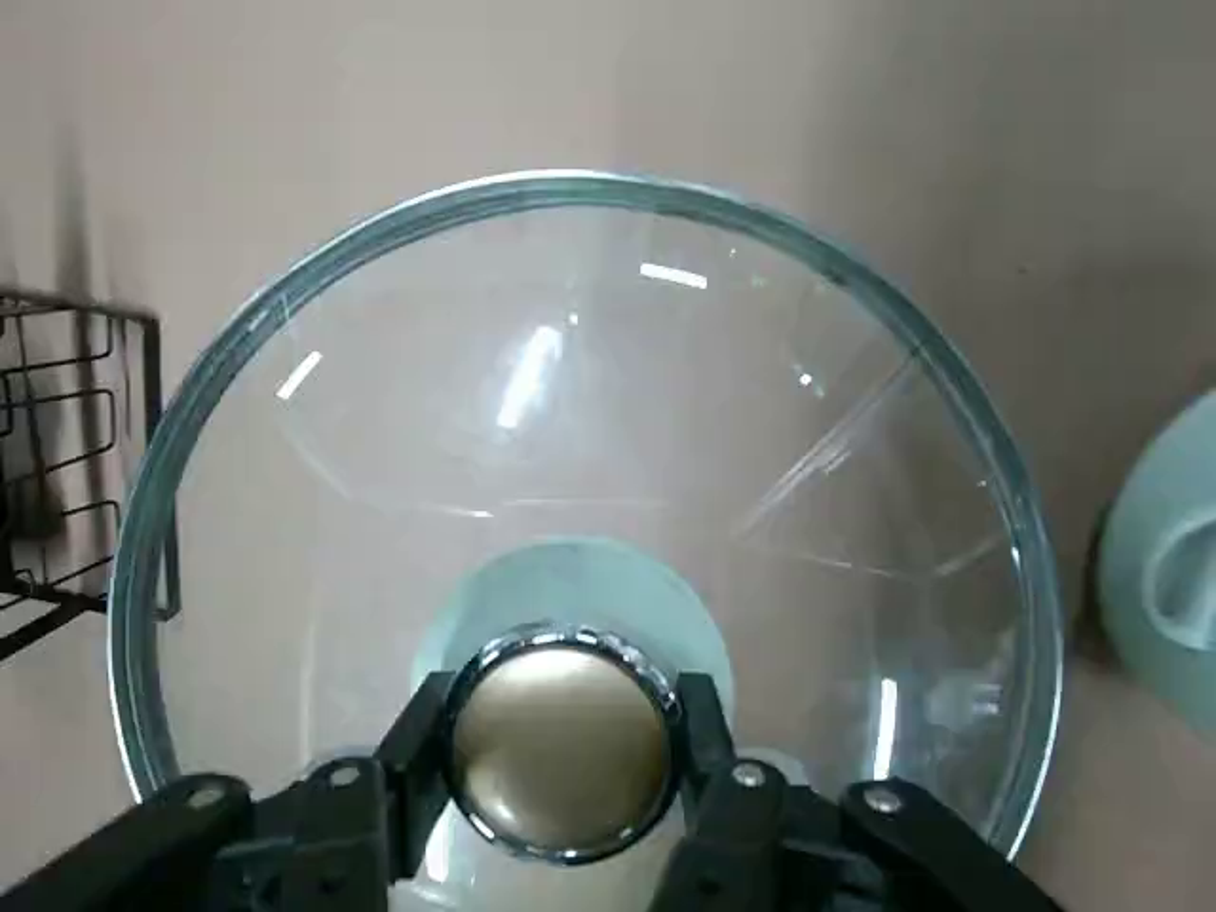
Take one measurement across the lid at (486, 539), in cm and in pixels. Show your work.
Actual size ≈ 23.8 cm
Edge pixels: (122, 539), (1045, 539)
Size in pixels = 1045 − 122 = 923 px
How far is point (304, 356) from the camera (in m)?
0.238
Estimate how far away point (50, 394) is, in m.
0.508
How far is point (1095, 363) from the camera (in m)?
0.423
